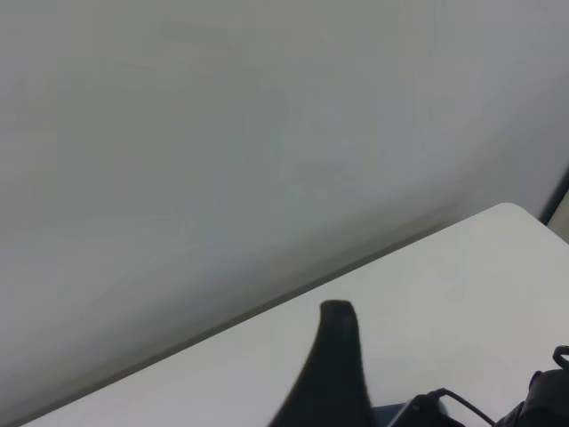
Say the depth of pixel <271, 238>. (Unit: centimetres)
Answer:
79.2cm
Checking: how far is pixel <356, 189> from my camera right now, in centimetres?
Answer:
82.8cm
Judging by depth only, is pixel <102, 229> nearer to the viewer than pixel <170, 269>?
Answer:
yes
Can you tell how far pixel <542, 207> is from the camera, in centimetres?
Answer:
136.0cm
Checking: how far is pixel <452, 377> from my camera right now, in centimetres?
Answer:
72.8cm
